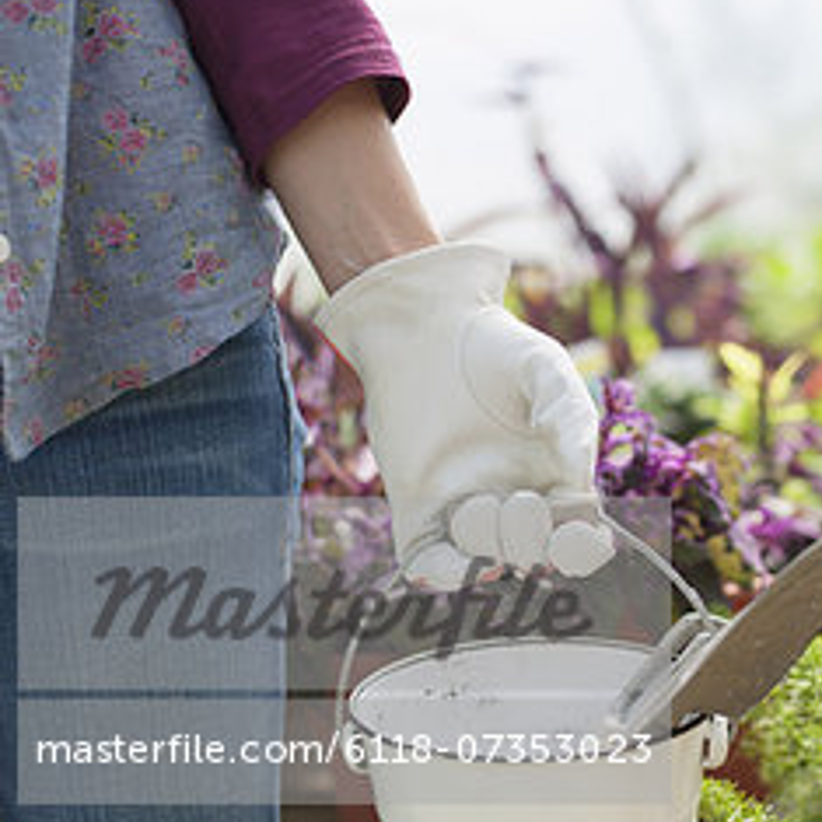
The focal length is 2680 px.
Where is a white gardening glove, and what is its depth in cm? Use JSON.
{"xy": [470, 417], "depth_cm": 116.5}
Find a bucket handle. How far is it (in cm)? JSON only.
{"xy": [627, 540], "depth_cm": 120.9}
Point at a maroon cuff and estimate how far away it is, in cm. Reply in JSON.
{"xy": [285, 29], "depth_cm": 116.6}
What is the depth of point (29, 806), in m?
1.183
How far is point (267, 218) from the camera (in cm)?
120.5
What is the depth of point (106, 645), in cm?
117.5
